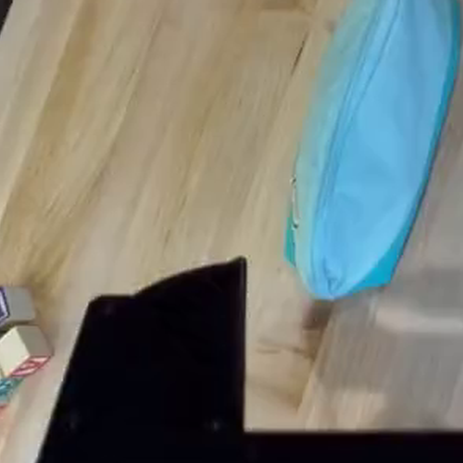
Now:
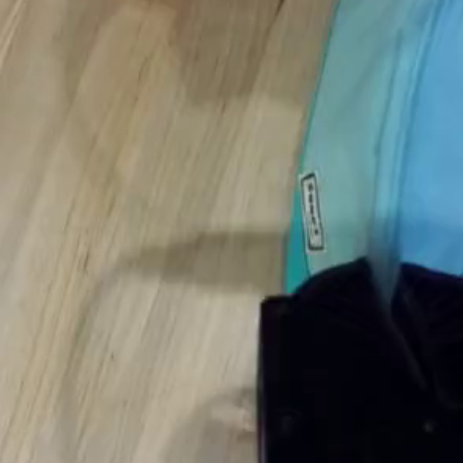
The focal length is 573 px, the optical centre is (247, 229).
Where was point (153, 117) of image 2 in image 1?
[211, 144]
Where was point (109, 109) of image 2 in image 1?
[185, 140]
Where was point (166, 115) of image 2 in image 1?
[218, 143]
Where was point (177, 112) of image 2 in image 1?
[225, 140]
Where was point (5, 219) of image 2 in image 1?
[122, 210]
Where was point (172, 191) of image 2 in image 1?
[220, 192]
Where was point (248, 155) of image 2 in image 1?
[268, 168]
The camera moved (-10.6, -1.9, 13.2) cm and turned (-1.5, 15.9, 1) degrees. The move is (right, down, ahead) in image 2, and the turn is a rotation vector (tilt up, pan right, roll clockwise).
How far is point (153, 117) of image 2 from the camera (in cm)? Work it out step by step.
In image 1: (211, 144)
Lens distortion: small
Without the rotation = (211, 144) rotated by (1.5, -15.9, -1) degrees = (42, 125)
Shift in x = 42 - 153 = -111 px
Pixels from centre = 42 - 247 = -205 px
Depth = (focal length * move right - pixels from centre * move ahead) / shift = (573 * (-10.6) - (-205) * 13.2) / (-111) = (-6073.8 - (-2706)) / (-111) = -3367.8 / (-111) = 30.3 cm
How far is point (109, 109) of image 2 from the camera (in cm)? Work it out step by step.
In image 1: (185, 140)
Lens distortion: small
Without the rotation = (185, 140) rotated by (1.5, -15.9, -1) degrees = (12, 120)
Shift in x = 12 - 109 = -97 px
Pixels from centre = 12 - 247 = -235 px
Depth = (focal length * move right - pixels from centre * move ahead) / shift = (573 * (-10.6) - (-235) * 13.2) / (-97) = (-6073.8 - (-3102)) / (-97) = -2971.8 / (-97) = 30.6 cm
